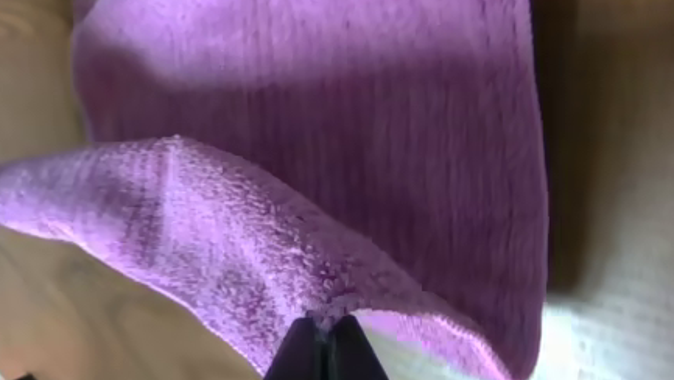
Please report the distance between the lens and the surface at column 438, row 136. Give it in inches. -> Somewhere near 6.7 inches.
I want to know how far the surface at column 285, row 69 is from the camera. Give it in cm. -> Somewhere near 20.7 centimeters.
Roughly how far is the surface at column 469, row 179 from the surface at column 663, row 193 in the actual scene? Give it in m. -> ~0.053 meters
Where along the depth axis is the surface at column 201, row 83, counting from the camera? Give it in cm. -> Approximately 24.6 centimeters.
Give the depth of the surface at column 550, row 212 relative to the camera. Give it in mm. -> Its depth is about 160 millimeters.
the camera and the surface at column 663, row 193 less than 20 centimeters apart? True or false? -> True
